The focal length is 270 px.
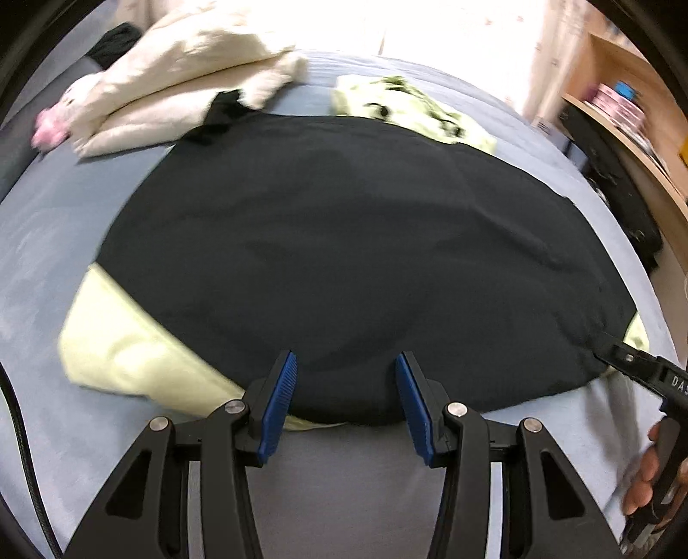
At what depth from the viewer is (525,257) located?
166 mm

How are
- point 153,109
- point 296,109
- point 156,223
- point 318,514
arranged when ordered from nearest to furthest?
point 318,514
point 156,223
point 153,109
point 296,109

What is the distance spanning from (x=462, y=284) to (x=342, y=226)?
74 mm

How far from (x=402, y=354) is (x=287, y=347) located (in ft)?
0.155

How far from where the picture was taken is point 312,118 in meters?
0.232

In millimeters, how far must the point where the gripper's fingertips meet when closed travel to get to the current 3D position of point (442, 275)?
69

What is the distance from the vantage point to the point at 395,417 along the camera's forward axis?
0.101 meters

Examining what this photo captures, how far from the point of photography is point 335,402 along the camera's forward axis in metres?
0.099

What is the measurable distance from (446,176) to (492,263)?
0.093 metres

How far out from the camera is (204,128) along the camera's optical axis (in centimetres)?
18.9

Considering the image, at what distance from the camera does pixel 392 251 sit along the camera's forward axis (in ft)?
0.456

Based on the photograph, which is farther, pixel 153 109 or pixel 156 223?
pixel 153 109

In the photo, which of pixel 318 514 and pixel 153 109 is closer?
pixel 318 514

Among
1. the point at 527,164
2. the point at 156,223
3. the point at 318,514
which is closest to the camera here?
the point at 318,514

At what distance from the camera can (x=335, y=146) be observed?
7.87 inches

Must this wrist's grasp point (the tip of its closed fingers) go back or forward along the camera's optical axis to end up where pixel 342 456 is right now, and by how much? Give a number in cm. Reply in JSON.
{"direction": "back", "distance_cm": 3.3}

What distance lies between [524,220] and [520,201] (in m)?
0.036

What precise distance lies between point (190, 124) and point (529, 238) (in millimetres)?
346

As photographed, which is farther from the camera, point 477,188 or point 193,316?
point 477,188

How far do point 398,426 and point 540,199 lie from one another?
0.960 feet

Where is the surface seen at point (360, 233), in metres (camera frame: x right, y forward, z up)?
(0.010, 0.144, 0.032)

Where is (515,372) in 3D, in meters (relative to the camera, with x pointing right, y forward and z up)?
(0.090, 0.113, -0.042)

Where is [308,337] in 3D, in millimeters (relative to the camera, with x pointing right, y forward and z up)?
(-14, 109, -19)

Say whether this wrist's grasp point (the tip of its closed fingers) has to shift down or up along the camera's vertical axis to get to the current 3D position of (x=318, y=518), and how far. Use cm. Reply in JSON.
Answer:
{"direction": "down", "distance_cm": 5.8}

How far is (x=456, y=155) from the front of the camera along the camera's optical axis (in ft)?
0.758

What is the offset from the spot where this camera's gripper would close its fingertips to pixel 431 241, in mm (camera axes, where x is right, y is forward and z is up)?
(53, 19, 65)

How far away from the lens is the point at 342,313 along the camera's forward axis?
117mm
